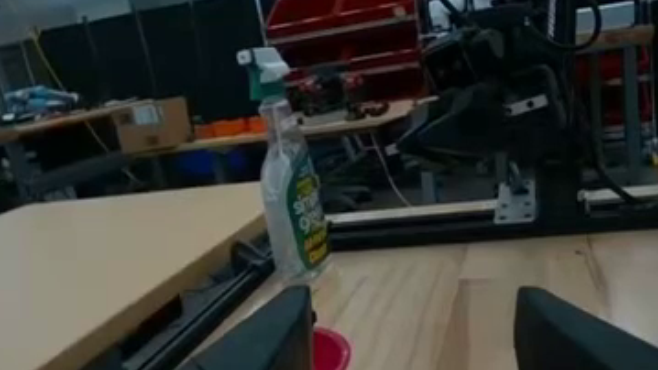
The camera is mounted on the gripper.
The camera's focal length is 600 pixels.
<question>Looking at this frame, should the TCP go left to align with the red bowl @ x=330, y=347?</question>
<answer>Yes.</answer>
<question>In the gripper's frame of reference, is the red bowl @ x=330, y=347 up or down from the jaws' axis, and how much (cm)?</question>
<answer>19.3cm down.</answer>
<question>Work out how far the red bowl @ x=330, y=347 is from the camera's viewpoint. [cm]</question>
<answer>45.0cm.</answer>
